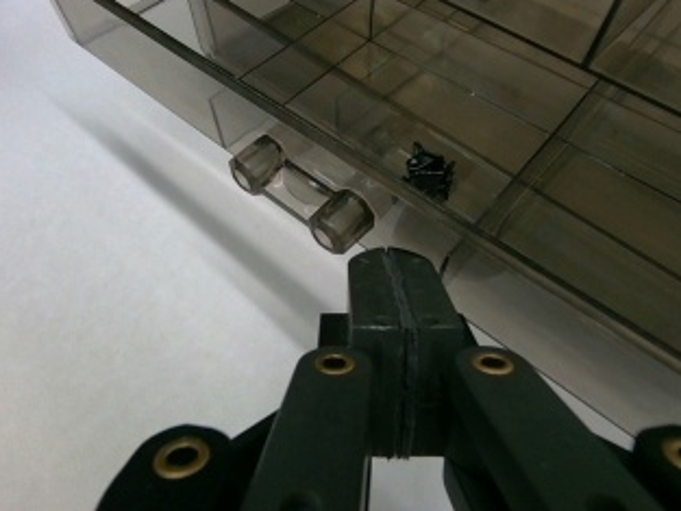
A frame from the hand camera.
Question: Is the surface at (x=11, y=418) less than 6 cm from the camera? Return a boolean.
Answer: False

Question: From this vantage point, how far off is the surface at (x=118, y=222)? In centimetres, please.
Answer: 16.9 cm.

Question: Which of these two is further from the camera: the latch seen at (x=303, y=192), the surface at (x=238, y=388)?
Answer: The surface at (x=238, y=388).

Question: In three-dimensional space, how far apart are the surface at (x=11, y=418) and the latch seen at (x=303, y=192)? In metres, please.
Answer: 0.106 m.

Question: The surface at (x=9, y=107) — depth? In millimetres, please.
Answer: 202 mm.

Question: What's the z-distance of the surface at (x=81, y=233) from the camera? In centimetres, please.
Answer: 16.7 cm.

